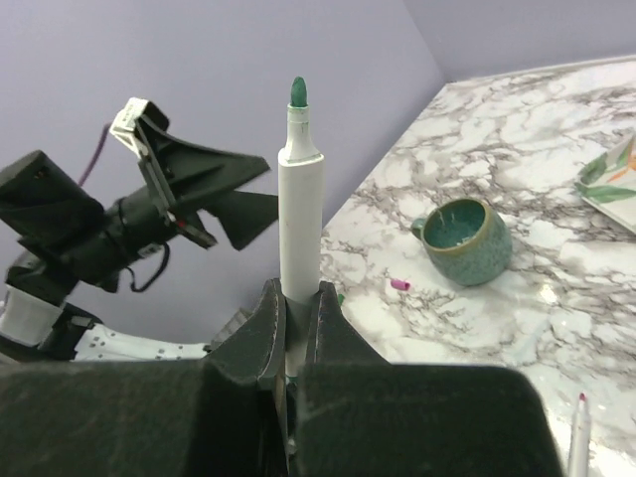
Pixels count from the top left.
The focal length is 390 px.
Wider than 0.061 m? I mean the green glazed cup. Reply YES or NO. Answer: YES.
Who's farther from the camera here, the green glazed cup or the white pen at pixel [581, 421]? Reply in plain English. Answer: Comparing the white pen at pixel [581, 421] and the green glazed cup, the more distant object is the green glazed cup.
